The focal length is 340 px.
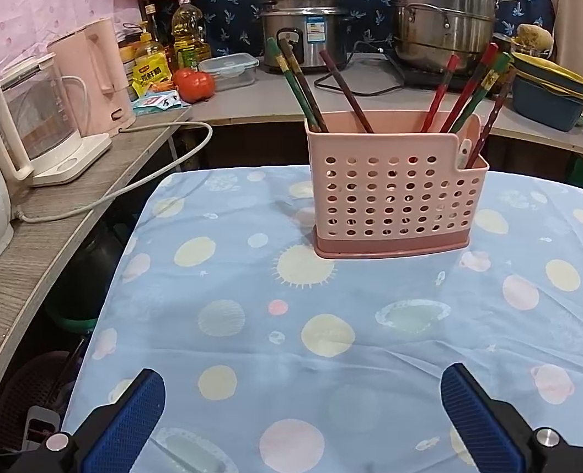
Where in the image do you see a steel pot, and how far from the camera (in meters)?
(443,10), 0.597 meters

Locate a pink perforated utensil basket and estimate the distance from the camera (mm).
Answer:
[393,197], 320 mm

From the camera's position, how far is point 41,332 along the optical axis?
564 mm

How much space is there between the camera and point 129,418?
3.10 inches

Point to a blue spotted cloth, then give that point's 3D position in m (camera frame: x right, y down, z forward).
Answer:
(326, 351), at (0.031, 0.100, 0.282)

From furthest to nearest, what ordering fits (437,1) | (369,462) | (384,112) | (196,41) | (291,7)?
(196,41) → (291,7) → (437,1) → (384,112) → (369,462)

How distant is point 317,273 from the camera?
0.35 metres

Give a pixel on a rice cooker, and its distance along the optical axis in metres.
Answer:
[305,30], 0.768 metres

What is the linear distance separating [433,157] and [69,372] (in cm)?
62.5

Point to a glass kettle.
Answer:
(34, 132)

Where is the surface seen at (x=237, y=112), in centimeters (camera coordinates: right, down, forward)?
(-11.2, -26.2, 67.3)

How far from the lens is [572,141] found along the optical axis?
559 millimetres

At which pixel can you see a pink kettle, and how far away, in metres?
[95,70], 0.498 metres

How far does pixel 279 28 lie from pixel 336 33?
15.2 cm

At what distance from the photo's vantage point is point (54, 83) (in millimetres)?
427

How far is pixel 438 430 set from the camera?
21.3 centimetres

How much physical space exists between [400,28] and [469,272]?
69.9 cm

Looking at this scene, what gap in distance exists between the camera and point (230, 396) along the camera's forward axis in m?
0.26

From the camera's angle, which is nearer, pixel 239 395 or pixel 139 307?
pixel 239 395

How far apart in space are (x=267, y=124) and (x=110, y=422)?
760 millimetres

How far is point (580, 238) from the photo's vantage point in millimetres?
351

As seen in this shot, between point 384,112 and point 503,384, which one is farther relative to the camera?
point 384,112

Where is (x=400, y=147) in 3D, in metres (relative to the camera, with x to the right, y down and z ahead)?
(0.094, -0.079, 0.281)
